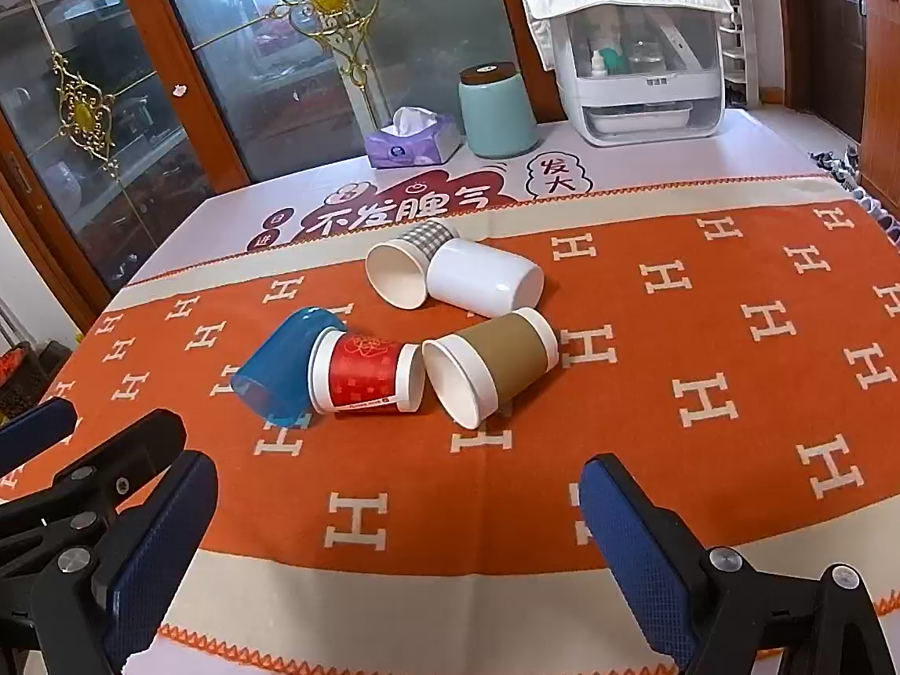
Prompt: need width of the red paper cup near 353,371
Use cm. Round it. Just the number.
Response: 6

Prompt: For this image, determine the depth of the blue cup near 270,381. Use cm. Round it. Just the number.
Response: 40

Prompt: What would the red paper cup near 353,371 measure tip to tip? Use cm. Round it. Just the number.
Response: 9

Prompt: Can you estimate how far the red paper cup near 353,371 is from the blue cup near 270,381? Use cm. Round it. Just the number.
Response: 8

